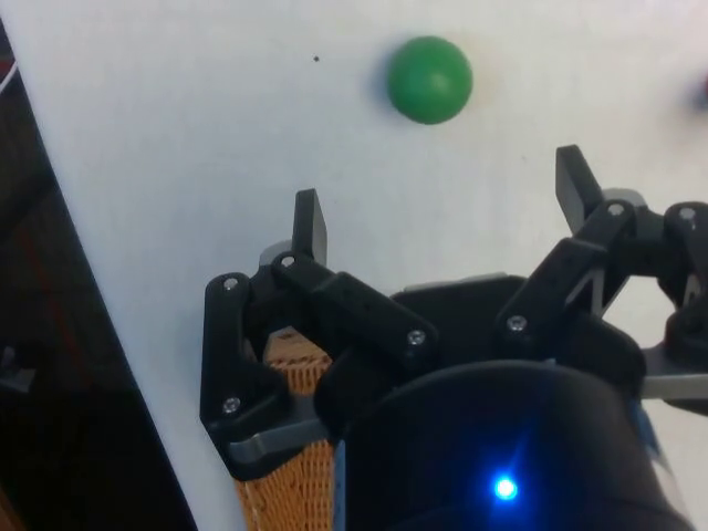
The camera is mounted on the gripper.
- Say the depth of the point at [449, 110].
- roughly 34.1 centimeters
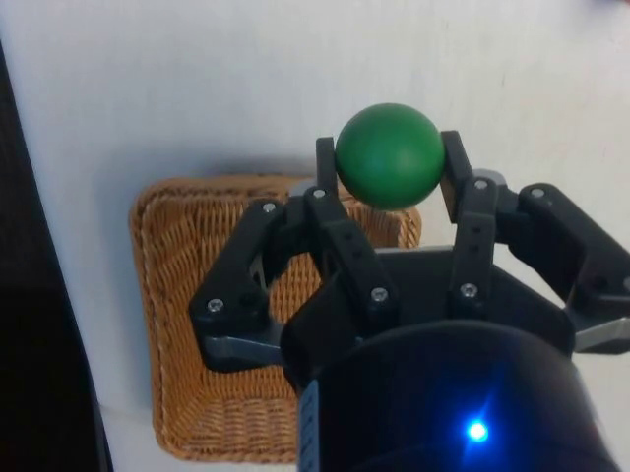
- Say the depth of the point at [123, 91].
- roughly 40.6 centimeters
